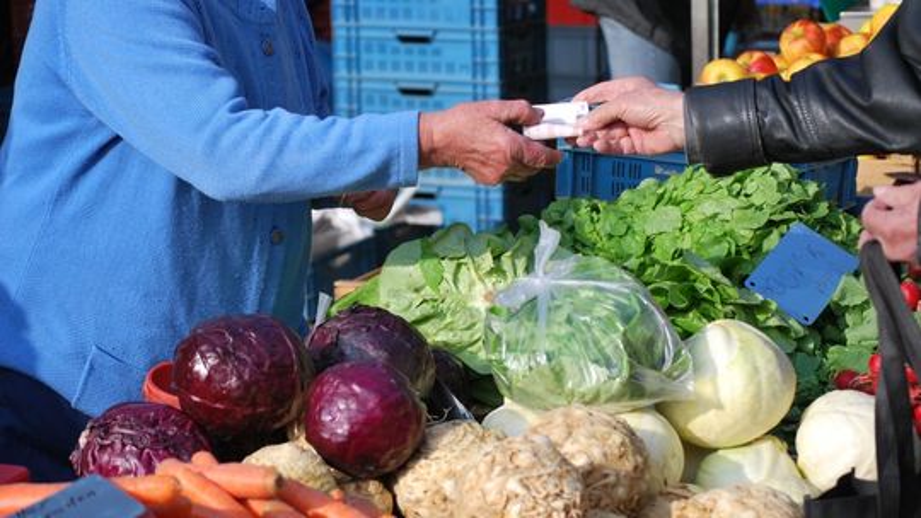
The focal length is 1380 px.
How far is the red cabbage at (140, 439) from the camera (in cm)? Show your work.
Edge pixels: (70, 456), (210, 448)
Real size ≈ 22.1 cm
Size in pixels = √((210 - 70)² + (456 - 448)²) = 140 px
Depth = focal length × real size / size in pixels = 1380 × 22.1 / 140 = 217.8 cm
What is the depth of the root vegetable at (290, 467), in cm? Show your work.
Edge pixels: (247, 455), (337, 489)
Real size ≈ 14.8 cm
Size in pixels = √((337 - 247)² + (489 - 455)²) = 96 px
Depth = focal length × real size / size in pixels = 1380 × 14.8 / 96 = 212.8 cm
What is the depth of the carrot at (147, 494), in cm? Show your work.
Edge pixels: (117, 485), (176, 481)
Real size ≈ 7.9 cm
Size in pixels = √((176 - 117)² + (485 - 481)²) = 59 px
Depth = focal length × real size / size in pixels = 1380 × 7.9 / 59 = 184.8 cm
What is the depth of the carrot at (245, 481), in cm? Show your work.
Edge pixels: (201, 472), (280, 478)
Real size ≈ 11.2 cm
Size in pixels = √((280 - 201)² + (478 - 472)²) = 79 px
Depth = focal length × real size / size in pixels = 1380 × 11.2 / 79 = 195.6 cm
